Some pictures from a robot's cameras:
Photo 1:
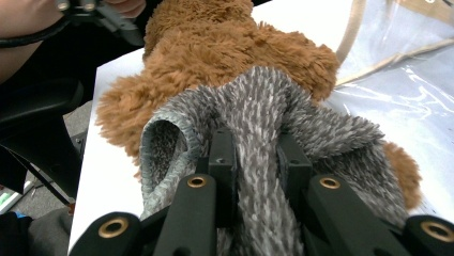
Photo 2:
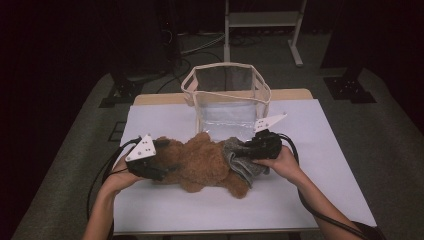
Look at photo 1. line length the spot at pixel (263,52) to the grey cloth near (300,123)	92 millimeters
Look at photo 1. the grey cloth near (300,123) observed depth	107 millimeters
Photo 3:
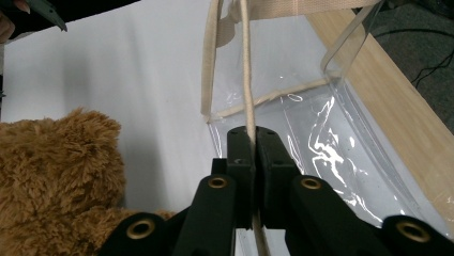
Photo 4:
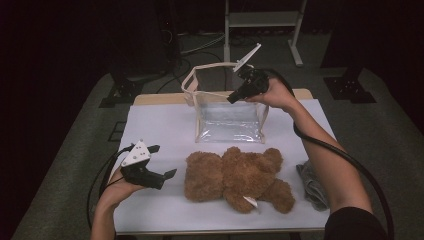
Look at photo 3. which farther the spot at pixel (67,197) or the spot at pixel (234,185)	the spot at pixel (67,197)
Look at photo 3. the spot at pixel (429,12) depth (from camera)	1230 millimeters
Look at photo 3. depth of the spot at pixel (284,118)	312 millimeters
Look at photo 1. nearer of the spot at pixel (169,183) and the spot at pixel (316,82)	the spot at pixel (169,183)
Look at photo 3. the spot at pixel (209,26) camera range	169 millimeters
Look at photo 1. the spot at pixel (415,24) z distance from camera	323 millimeters
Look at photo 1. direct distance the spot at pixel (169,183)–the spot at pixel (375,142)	85 millimeters
